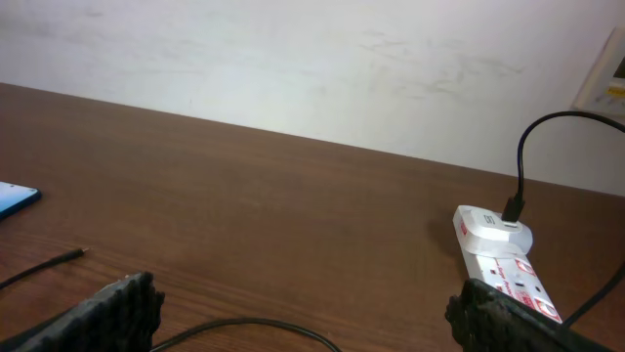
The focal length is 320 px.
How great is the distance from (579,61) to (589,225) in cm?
25.5

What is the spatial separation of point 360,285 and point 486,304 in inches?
10.13

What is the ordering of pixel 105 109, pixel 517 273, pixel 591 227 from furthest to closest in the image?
pixel 105 109
pixel 591 227
pixel 517 273

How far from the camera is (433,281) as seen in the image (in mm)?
342

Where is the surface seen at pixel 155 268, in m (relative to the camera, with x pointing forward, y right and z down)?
(0.312, -0.152, 0.092)

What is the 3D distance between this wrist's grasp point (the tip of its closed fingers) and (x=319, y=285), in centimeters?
23.6

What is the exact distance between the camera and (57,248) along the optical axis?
31.8 cm

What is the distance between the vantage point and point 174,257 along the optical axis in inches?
12.84

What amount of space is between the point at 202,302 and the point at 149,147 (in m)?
0.341

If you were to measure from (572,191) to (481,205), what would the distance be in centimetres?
22.8

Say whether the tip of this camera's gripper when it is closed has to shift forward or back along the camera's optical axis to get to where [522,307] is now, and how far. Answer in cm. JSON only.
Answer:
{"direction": "back", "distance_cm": 2.3}

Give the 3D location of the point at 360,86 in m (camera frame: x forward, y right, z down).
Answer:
(0.575, 0.093, -0.160)

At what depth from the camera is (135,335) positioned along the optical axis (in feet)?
0.274

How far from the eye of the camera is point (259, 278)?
12.45 inches

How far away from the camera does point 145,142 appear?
0.543m

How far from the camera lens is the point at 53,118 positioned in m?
0.582

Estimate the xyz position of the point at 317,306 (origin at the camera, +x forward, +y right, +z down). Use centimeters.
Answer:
(29.6, 0.8, 12.3)

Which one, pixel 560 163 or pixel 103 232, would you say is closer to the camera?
pixel 103 232

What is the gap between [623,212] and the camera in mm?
523

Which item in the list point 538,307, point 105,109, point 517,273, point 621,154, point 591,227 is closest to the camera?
point 538,307

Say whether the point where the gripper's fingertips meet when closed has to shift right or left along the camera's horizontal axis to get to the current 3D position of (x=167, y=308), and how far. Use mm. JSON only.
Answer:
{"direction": "left", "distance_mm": 124}

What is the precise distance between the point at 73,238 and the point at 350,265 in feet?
0.972

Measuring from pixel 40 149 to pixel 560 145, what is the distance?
864mm

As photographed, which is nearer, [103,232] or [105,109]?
[103,232]

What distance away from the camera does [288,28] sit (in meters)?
0.552

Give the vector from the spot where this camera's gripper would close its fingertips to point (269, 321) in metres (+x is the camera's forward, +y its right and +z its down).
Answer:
(0.181, -0.035, 0.093)

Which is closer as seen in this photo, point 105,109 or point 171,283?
point 171,283
